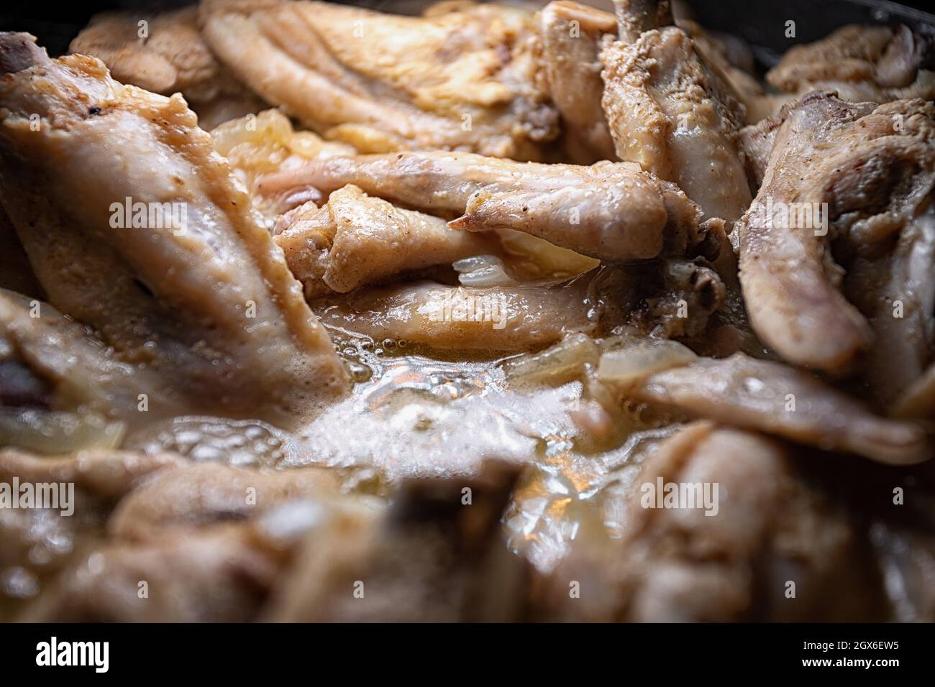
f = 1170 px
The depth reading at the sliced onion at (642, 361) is two hundred forty-three millimetres.
